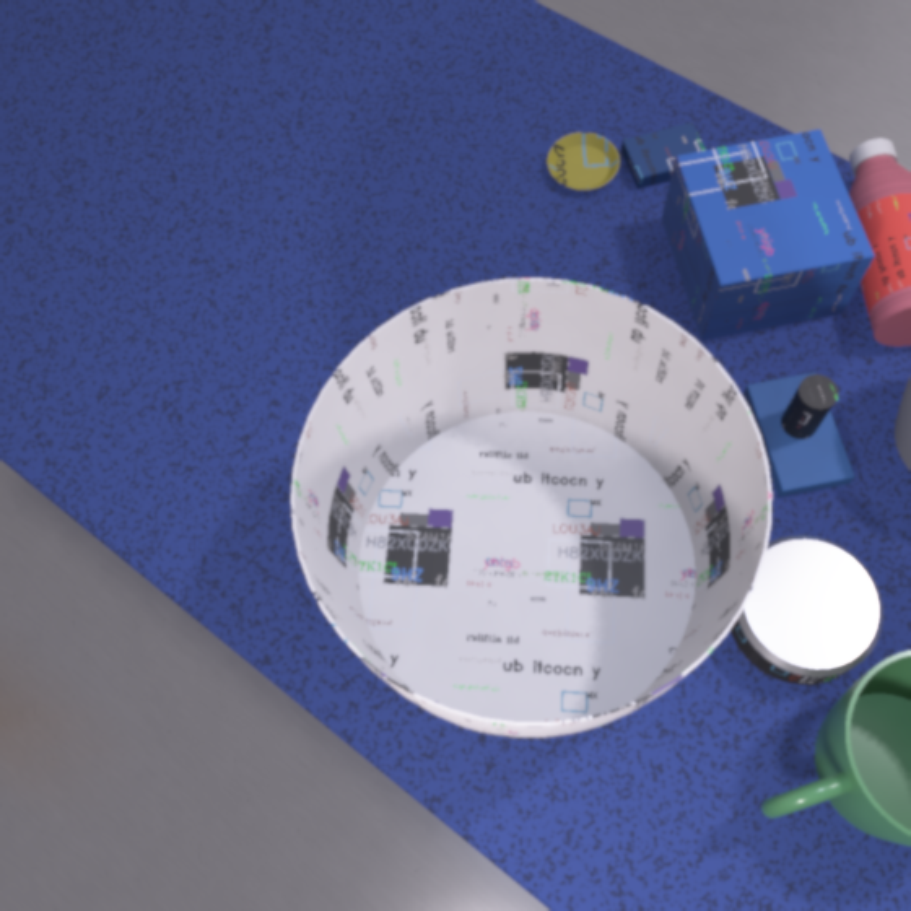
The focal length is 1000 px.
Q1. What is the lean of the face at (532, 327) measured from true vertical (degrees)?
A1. 4

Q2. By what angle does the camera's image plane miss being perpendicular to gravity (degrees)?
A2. 23

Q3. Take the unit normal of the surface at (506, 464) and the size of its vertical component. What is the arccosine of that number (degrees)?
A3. 0

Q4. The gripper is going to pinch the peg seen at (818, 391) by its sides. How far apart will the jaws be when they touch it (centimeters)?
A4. 2.4

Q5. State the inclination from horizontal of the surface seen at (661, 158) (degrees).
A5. 0

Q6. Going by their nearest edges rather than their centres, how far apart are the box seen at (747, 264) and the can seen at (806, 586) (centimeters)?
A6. 15.7

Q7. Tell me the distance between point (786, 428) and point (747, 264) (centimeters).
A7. 10.9

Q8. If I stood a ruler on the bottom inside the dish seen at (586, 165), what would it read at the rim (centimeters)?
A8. 0.7

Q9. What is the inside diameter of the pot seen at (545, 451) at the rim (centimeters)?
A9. 23.7

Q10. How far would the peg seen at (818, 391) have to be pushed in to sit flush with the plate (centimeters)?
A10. 4.5

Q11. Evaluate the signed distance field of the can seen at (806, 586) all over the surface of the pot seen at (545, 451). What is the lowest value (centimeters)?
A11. 1.6

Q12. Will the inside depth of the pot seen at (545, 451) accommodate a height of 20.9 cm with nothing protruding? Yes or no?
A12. No.

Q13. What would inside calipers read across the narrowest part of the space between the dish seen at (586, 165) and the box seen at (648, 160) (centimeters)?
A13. 0.6

